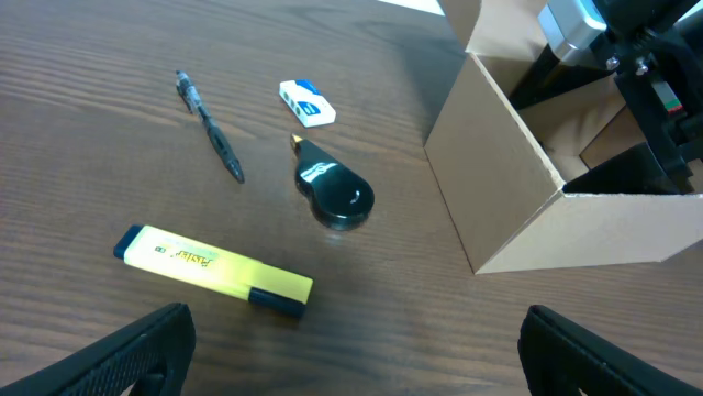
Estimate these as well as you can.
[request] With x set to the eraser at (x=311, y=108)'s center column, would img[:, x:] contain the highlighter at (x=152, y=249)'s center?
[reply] No.
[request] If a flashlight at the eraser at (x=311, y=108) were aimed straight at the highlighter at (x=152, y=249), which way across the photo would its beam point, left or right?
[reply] Left.
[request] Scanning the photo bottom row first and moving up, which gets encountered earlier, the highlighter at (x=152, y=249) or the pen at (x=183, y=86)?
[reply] The highlighter.
